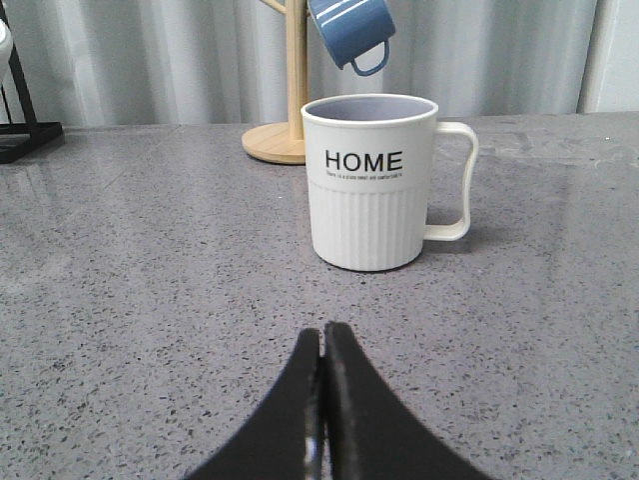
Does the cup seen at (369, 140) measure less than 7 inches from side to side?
yes

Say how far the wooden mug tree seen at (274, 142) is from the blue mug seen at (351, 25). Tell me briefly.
Looks like 5.8 inches.

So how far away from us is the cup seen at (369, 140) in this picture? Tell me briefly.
The camera is 10.4 inches from the cup seen at (369, 140).

